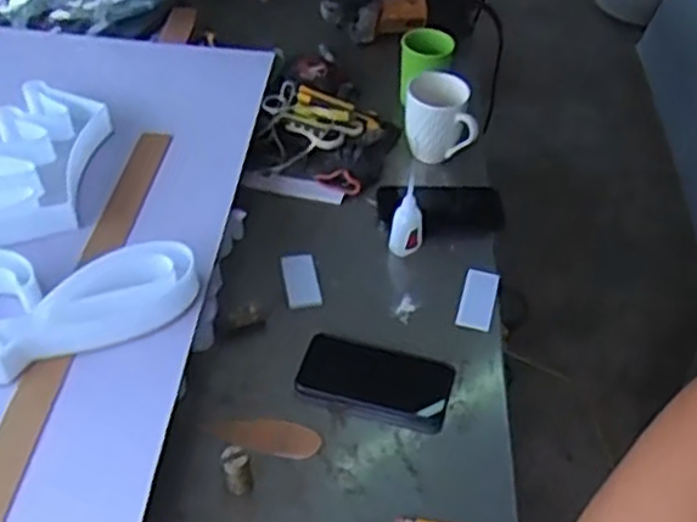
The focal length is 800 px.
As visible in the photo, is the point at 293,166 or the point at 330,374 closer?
the point at 330,374

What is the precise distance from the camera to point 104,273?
0.832 meters

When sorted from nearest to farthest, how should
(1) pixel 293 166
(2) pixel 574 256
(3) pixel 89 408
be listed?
1. (3) pixel 89 408
2. (1) pixel 293 166
3. (2) pixel 574 256

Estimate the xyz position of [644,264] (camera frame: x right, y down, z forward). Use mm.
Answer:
(762, 9, 2011)

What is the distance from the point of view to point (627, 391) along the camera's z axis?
1.795 metres

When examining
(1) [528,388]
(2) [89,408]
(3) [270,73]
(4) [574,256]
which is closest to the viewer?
(2) [89,408]

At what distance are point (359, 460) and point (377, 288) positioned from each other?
234 mm

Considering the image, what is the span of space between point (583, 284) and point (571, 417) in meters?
0.360

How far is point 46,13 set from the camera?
1235mm

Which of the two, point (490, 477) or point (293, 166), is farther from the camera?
point (293, 166)

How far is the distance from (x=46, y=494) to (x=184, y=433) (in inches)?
5.91

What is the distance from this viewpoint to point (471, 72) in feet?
4.526

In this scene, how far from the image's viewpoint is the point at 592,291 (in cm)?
191.6

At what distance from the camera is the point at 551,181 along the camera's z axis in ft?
6.696

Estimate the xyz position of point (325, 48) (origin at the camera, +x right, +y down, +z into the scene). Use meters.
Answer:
(-0.034, -0.330, 1.276)

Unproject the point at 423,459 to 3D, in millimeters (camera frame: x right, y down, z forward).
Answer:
(77, 202, 803)

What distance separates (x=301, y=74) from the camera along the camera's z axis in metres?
1.186

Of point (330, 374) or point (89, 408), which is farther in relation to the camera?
point (330, 374)

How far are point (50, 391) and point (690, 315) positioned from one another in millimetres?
1657

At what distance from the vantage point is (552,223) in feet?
6.501

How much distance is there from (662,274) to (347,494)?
150.1 cm

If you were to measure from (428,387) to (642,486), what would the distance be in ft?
1.568

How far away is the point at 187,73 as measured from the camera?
1.228 meters
